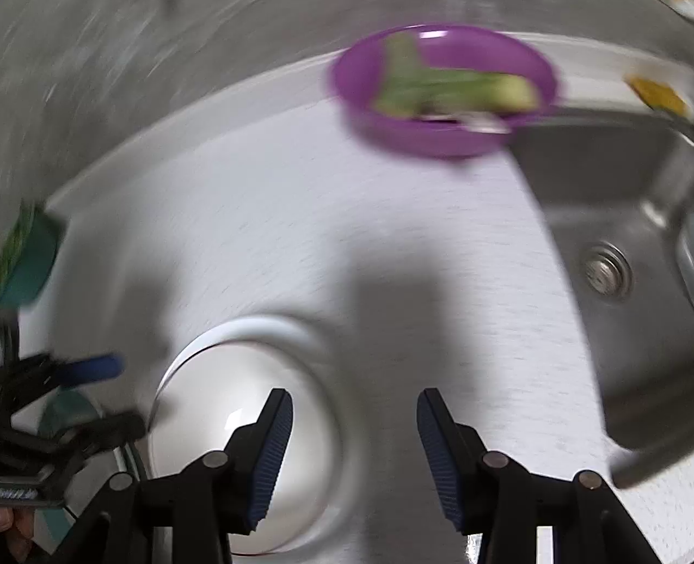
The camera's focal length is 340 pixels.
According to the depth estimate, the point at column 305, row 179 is 33.7 cm from the camera.
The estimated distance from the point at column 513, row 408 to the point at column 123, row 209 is 54.7 cm.
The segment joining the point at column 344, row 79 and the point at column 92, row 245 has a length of 43.3 cm.
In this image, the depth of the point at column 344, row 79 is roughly 30.5 cm.
